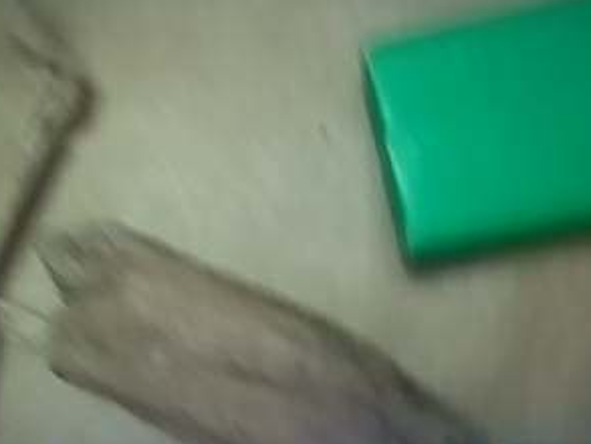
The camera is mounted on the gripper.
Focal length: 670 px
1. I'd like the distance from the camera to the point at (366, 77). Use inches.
4 inches
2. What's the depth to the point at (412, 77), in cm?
9 centimeters
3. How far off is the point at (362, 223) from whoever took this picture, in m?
0.09 meters
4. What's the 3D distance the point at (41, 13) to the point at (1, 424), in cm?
6 centimeters
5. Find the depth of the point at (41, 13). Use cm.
10 centimeters
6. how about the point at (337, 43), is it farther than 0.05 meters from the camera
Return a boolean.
True
